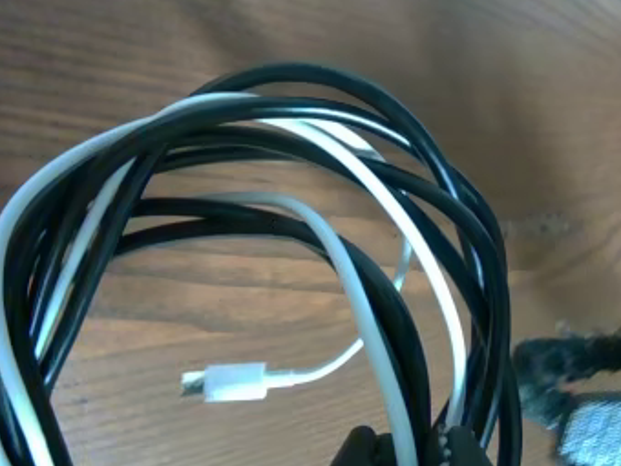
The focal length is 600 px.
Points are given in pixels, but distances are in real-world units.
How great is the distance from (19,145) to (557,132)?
14.13 inches

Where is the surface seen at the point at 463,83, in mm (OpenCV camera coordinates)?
(99, -97, 377)

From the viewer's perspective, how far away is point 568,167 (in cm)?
44.0

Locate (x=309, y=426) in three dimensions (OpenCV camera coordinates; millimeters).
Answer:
(0, 94, 290)

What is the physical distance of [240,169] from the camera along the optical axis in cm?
28.3

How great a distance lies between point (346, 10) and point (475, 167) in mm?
127

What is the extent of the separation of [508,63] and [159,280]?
0.286 meters

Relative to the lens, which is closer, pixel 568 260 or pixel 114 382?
pixel 114 382

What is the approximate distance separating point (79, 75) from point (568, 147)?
349 millimetres

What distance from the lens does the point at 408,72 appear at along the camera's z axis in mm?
349

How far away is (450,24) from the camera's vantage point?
375 millimetres

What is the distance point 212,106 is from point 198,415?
17.2 centimetres

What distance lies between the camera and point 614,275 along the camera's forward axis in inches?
18.43

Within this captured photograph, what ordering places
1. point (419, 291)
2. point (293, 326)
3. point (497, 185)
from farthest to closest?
1. point (497, 185)
2. point (419, 291)
3. point (293, 326)

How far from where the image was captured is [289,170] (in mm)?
298

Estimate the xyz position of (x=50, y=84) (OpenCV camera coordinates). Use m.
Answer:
(-0.095, -0.055, 0.243)

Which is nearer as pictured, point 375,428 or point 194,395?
point 194,395

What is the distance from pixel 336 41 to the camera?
0.321m

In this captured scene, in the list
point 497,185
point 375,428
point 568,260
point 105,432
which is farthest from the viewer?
point 568,260

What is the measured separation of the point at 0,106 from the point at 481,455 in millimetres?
217

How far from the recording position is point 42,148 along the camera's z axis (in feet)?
0.783

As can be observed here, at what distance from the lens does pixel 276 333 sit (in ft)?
0.935

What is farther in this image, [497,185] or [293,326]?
[497,185]
